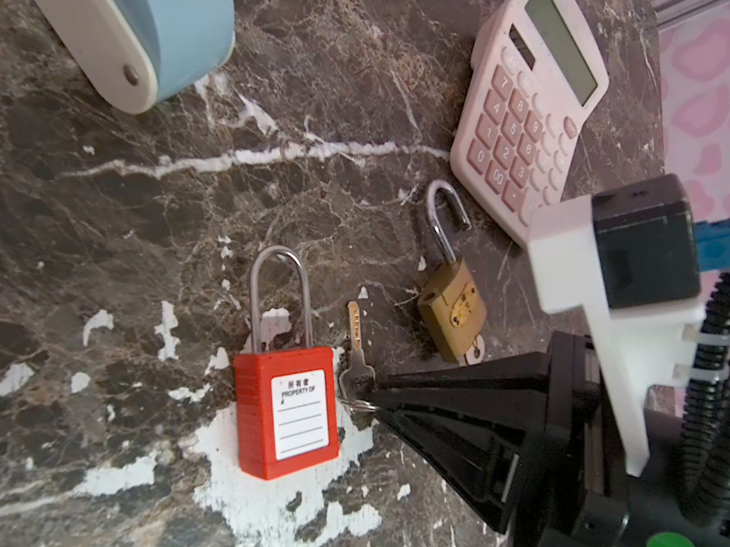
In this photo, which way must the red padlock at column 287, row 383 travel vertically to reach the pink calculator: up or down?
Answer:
up
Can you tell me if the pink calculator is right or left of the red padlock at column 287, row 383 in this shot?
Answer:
right
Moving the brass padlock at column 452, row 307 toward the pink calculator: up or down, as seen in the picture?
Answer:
up
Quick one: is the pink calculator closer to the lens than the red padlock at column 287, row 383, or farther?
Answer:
farther
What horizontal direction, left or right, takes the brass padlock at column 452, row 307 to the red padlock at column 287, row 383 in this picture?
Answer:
left
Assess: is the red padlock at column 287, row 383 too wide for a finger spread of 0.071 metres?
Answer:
no
